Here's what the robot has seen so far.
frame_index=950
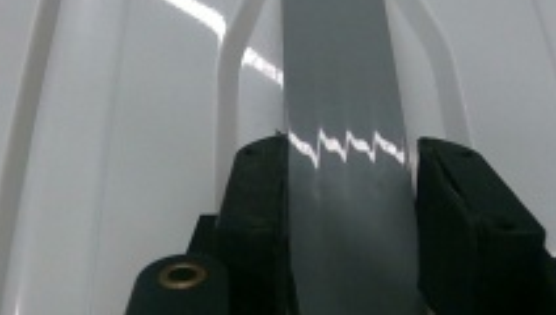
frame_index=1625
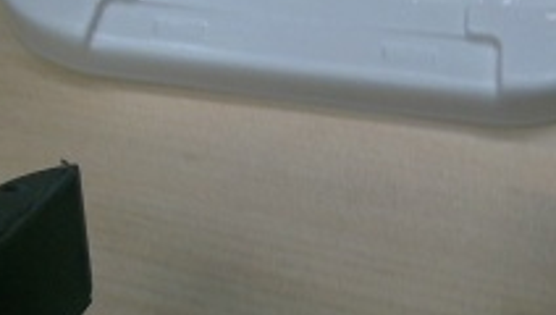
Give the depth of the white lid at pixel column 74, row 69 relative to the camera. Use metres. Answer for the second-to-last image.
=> roughly 0.182 m
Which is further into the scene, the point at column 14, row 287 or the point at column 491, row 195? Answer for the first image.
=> the point at column 14, row 287
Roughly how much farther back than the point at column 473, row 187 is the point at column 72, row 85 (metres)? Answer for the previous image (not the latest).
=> roughly 0.094 m
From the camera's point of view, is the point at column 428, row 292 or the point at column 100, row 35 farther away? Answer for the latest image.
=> the point at column 100, row 35
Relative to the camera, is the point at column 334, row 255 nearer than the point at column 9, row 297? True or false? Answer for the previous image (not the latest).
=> true
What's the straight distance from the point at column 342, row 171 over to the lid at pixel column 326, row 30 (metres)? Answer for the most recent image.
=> roughly 0.033 m
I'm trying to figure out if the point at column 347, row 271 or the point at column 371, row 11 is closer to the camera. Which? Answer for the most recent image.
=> the point at column 347, row 271
